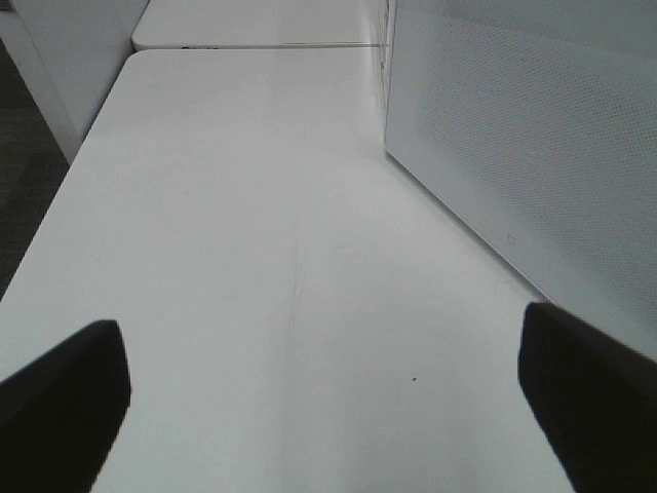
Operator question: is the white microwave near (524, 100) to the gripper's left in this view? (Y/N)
N
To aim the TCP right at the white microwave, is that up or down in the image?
Up
